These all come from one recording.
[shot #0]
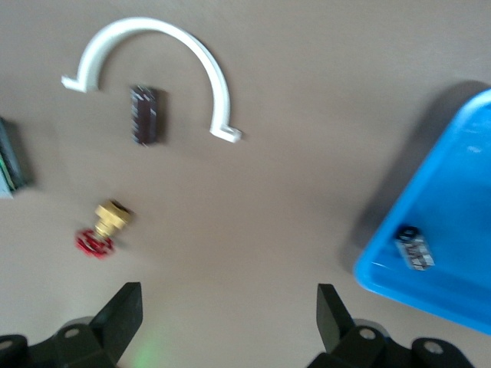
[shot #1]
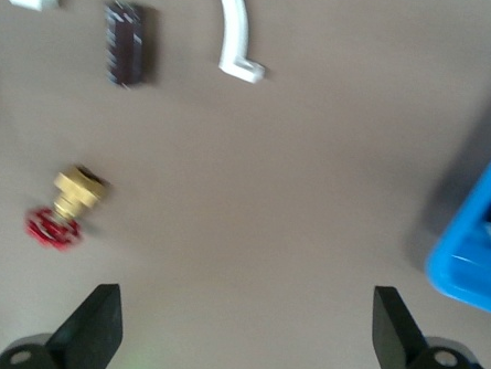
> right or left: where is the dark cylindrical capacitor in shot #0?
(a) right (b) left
b
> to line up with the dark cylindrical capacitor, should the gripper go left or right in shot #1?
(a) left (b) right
a
